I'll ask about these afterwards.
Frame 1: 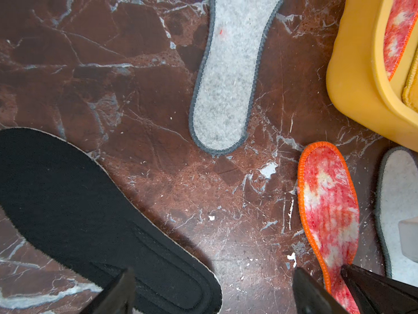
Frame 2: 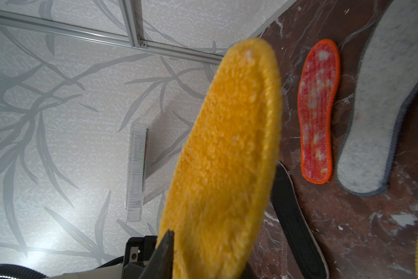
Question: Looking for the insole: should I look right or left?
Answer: Right.

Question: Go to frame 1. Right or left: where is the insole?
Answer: Left.

